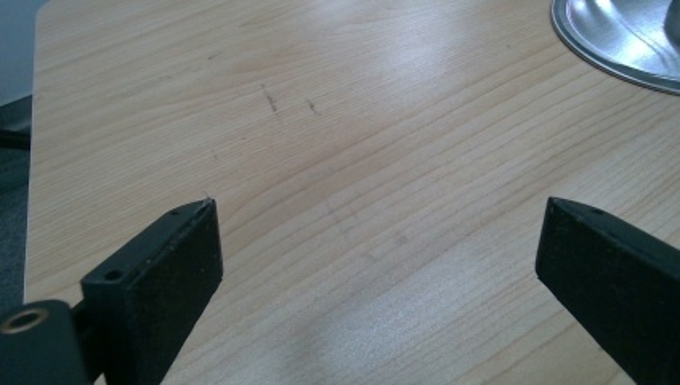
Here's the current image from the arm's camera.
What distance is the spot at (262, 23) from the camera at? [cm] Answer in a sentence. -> It's roughly 27.4 cm from the lens.
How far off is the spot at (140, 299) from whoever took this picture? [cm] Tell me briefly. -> 6.1 cm from the camera.
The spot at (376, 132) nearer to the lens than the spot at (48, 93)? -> Yes.
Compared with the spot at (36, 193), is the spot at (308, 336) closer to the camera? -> Yes.
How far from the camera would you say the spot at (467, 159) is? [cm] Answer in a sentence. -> Its depth is about 17.8 cm.
